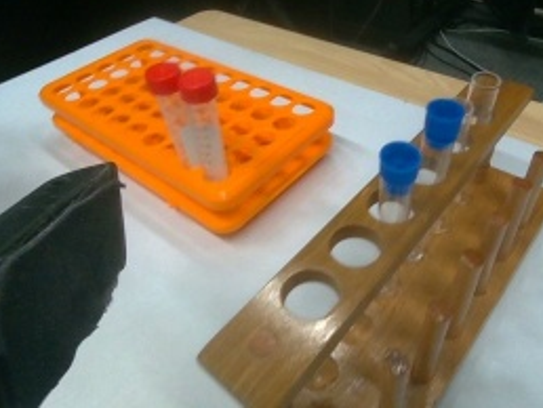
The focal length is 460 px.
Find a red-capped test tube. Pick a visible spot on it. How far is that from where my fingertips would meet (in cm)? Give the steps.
Where the fingertips would meet: at (334, 181), depth ≈ 11.2 cm
Red-capped test tube: at (198, 87), depth ≈ 24.2 cm
Forward = object depth − fingertip depth = 24.2 − 11.2 = 13.0 cm
Right of the fingertips ≈ -6.1 cm
Down from the fingertips ≈ -4.2 cm
Total distance = √(forward² + right² + down²) = √(13.0² + (-6.1)² + (-4.2)²) = 15.0 cm
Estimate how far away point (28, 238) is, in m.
0.063
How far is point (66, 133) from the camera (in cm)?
40.5
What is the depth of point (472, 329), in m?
0.234
